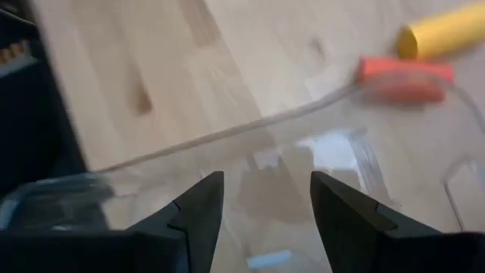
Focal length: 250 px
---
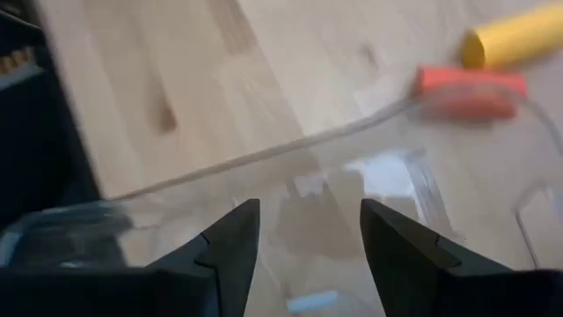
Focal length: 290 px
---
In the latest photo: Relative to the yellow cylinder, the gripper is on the left.
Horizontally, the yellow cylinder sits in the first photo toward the right.
